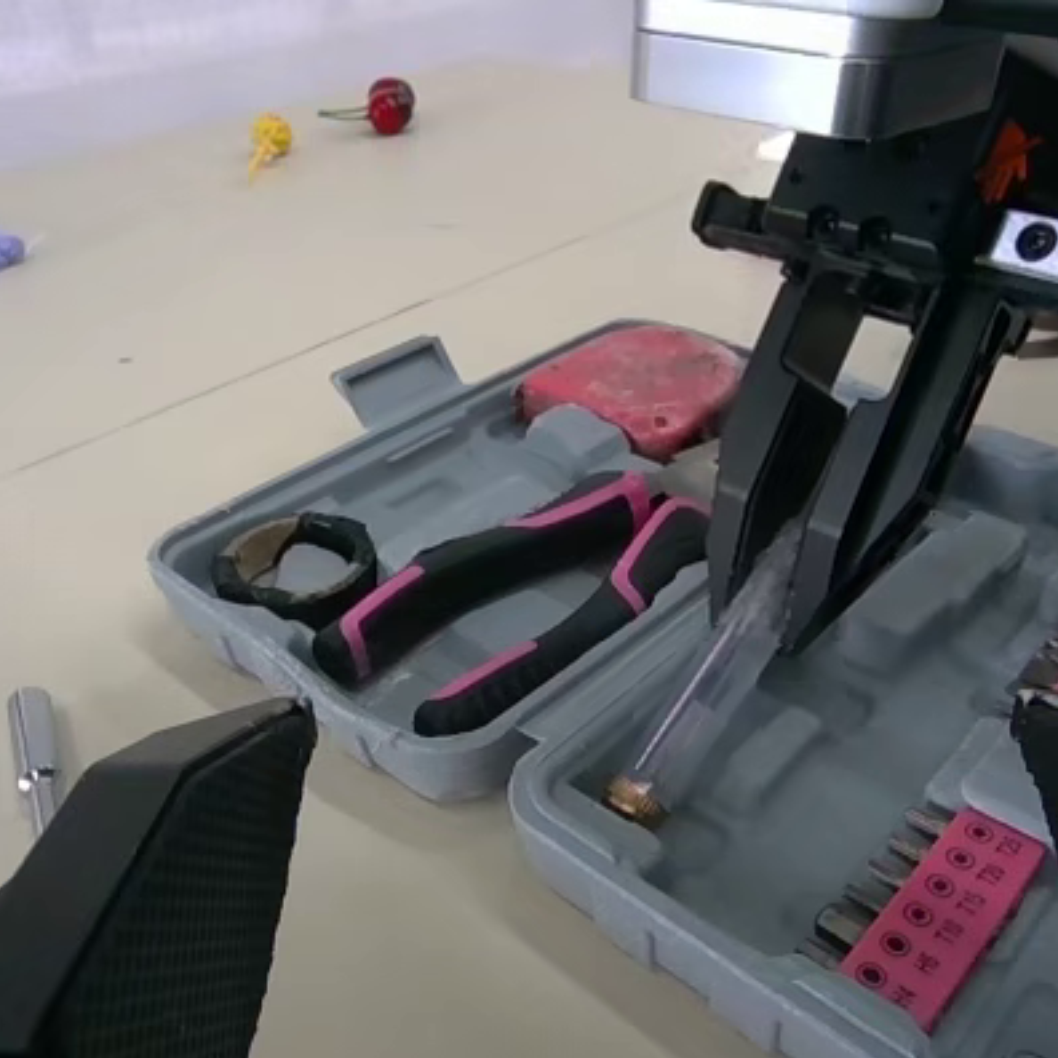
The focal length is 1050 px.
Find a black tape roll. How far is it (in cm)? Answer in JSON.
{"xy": [255, 554], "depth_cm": 28.3}
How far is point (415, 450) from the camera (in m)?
0.317
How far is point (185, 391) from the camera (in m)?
0.392
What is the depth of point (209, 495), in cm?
32.8
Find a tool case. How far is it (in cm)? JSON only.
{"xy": [1045, 546], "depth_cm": 27.4}
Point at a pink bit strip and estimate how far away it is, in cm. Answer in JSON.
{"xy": [949, 909], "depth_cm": 17.7}
